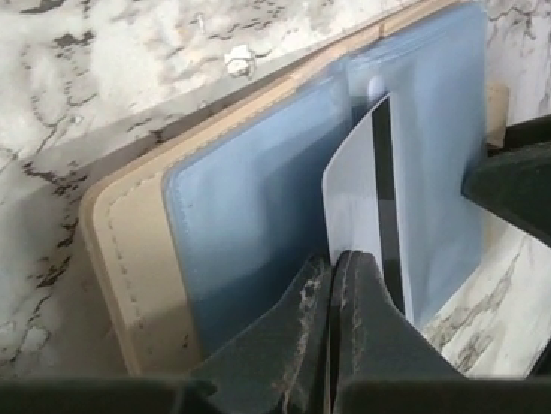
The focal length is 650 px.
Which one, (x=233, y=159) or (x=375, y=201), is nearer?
(x=233, y=159)

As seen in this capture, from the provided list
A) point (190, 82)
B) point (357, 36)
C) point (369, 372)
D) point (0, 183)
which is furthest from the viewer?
point (357, 36)

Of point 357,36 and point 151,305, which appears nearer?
point 151,305

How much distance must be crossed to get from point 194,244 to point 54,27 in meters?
0.046

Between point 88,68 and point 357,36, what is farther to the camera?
point 357,36

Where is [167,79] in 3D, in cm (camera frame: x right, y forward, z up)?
(-2.0, 12.7, 2.4)

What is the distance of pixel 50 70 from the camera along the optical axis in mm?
110

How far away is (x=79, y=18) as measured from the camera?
0.112 meters

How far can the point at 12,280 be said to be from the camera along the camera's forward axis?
4.42 inches

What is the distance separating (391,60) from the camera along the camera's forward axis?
0.169 meters

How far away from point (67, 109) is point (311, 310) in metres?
0.053

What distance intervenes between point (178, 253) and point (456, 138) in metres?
0.110

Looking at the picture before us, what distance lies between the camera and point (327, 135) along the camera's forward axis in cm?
15.6

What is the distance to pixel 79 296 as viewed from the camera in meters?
0.122

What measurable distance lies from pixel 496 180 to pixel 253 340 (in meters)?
0.133

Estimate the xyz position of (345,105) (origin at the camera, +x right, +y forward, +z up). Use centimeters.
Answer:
(1.8, 15.9, 2.5)

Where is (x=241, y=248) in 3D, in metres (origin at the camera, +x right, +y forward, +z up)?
(-0.007, 0.140, -0.009)

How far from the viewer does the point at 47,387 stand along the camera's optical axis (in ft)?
0.118

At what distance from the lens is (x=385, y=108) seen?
0.167 metres

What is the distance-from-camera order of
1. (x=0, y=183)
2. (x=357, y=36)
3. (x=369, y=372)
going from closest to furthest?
1. (x=369, y=372)
2. (x=0, y=183)
3. (x=357, y=36)

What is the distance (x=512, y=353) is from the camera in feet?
1.020

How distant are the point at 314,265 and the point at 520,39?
0.173m
